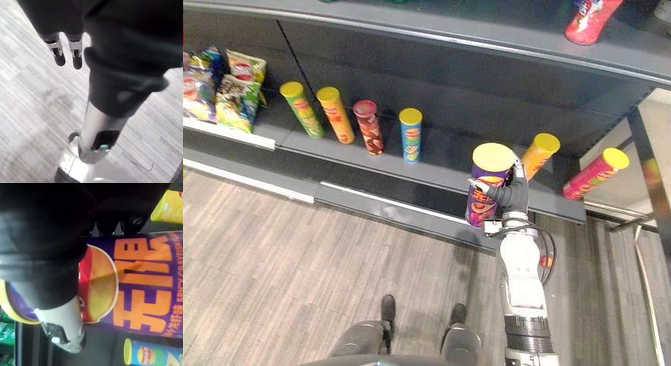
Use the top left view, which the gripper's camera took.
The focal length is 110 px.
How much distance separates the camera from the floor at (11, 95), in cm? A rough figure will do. 55 centimeters, roughly.
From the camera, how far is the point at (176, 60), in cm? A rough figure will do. I'd say 11 centimeters.
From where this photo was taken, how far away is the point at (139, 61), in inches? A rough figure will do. 5 inches or so.
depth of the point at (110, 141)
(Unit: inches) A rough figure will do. I'd estimate 8 inches.
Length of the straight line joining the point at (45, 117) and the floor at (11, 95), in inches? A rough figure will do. roughly 8 inches
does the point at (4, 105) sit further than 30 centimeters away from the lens Yep.
